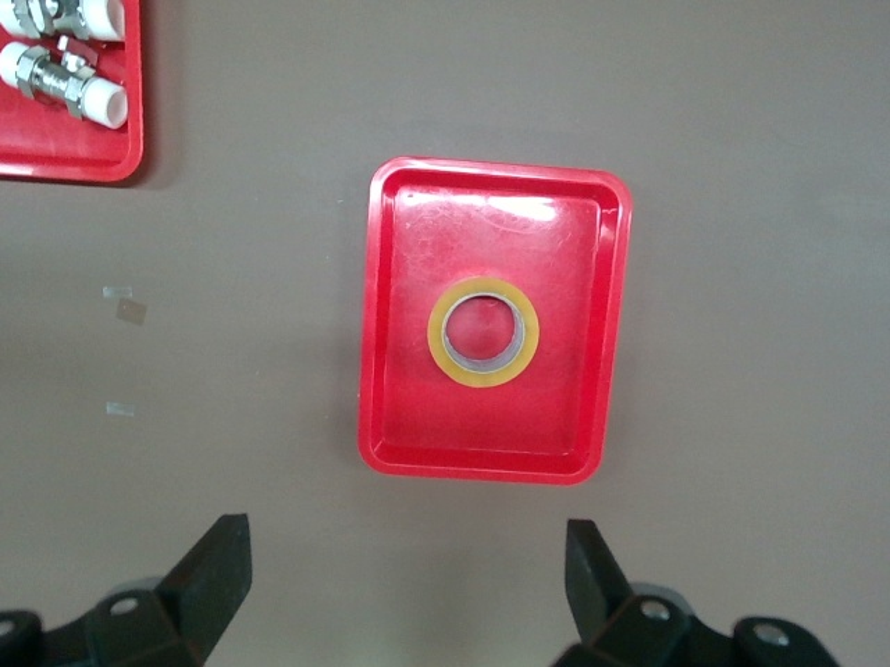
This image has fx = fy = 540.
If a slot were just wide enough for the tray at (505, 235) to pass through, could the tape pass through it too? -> yes
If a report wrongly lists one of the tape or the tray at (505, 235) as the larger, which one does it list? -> the tape
